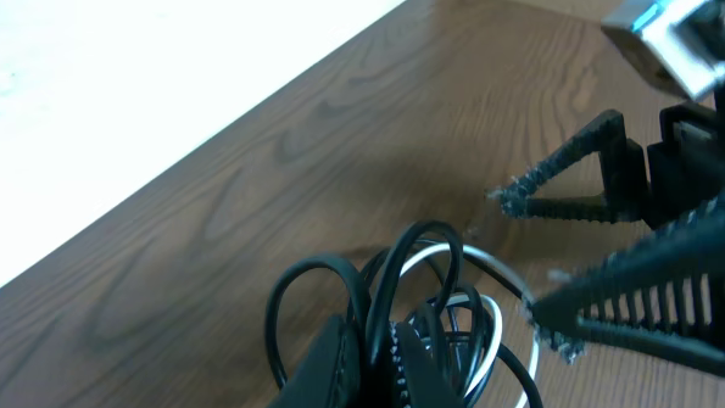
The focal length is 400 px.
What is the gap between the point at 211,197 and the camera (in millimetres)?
401

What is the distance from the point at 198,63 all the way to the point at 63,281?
0.776 ft

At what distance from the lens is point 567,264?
1.160 feet

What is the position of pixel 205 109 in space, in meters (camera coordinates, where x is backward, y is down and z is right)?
(-0.438, -0.105, -0.173)

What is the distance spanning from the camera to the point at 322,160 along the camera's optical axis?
0.44 metres

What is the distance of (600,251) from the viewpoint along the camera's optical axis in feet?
1.19

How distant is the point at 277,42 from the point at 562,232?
39.1 cm

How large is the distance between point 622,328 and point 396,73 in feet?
1.56

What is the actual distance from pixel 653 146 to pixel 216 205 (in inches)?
13.97

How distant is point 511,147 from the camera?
0.46 meters

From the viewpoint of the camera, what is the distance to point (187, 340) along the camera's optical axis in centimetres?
30.6

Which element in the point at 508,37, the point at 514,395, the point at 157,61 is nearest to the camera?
the point at 514,395

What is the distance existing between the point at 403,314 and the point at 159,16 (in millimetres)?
335

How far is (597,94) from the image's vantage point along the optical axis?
0.53 metres

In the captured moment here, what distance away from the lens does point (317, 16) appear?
53.2 centimetres

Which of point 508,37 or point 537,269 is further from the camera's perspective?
point 508,37

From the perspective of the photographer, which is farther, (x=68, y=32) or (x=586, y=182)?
(x=586, y=182)

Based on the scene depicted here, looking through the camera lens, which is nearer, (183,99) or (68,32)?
(68,32)

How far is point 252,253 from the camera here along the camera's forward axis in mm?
358

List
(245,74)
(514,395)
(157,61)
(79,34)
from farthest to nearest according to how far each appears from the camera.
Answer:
(245,74), (157,61), (79,34), (514,395)

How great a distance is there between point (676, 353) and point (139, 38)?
418 millimetres

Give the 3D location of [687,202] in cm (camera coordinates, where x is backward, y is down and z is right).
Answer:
(-18.3, -0.1, 15.4)

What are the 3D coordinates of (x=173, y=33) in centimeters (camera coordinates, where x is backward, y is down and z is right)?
(-37.0, -15.9, -17.6)
